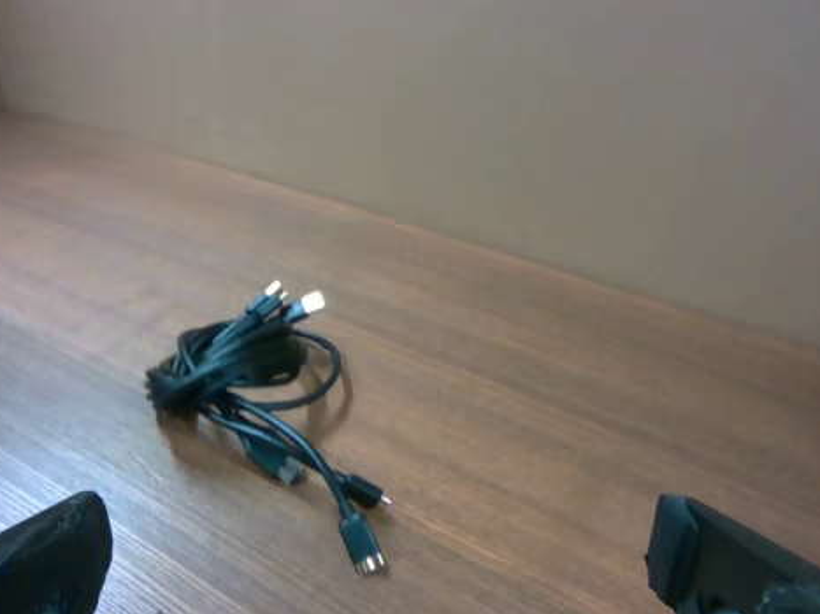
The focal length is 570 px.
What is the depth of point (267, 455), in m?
0.326
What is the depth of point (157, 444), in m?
0.336
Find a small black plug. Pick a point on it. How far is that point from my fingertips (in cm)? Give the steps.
Where the fingertips would meet: at (388, 523), depth ≈ 9.5 cm
Small black plug: at (357, 535), depth ≈ 28.6 cm
Forward = object depth - fingertip depth = 28.6 - 9.5 = 19.1 cm
Right of the fingertips ≈ -1.6 cm
Down from the fingertips ≈ 7.7 cm
Distance = √(forward² + right² + down²) = √(19.1² + (-1.6)² + 7.7²) = 20.7 cm
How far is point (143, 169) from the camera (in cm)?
72.2
